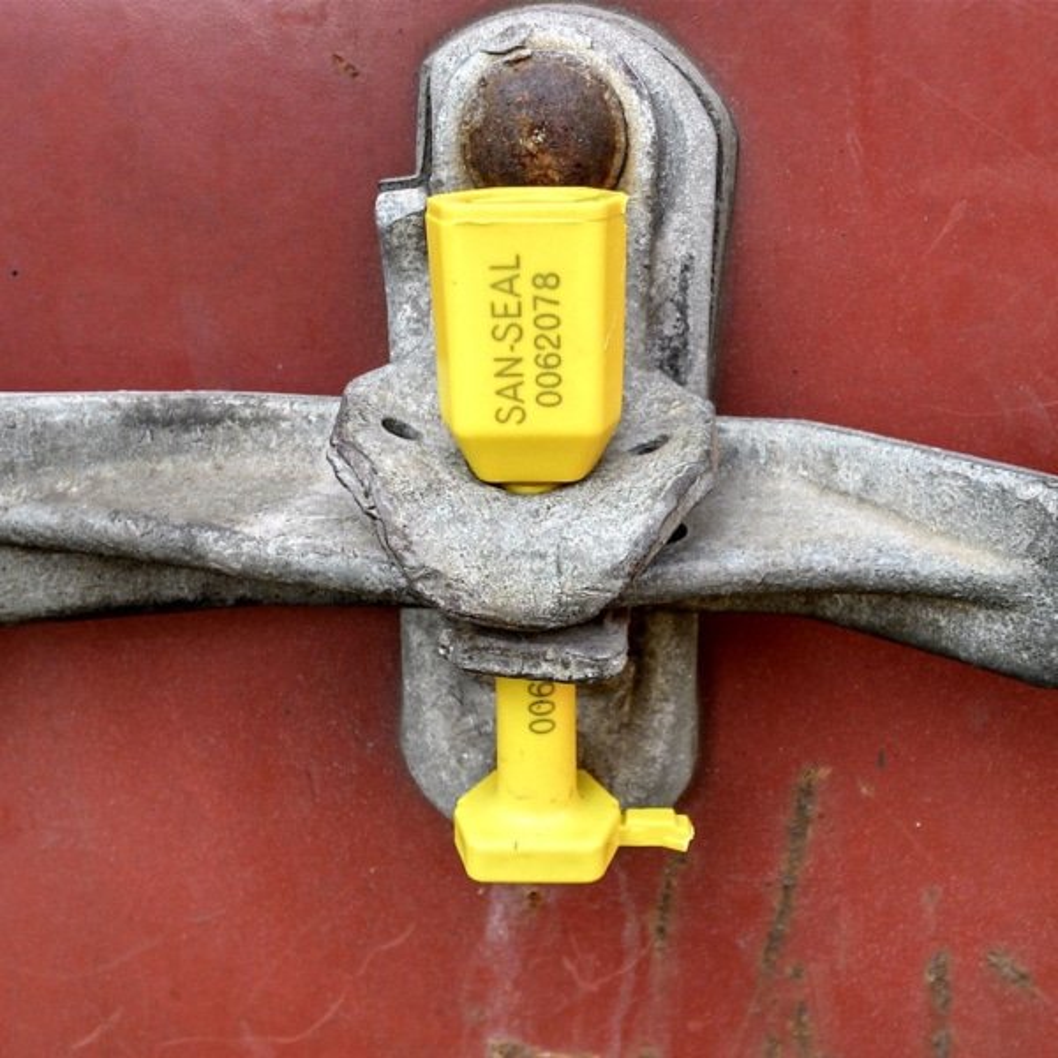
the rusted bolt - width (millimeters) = 21
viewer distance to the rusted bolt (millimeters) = 257
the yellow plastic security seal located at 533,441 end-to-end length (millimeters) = 81
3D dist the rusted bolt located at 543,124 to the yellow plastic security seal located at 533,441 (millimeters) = 47
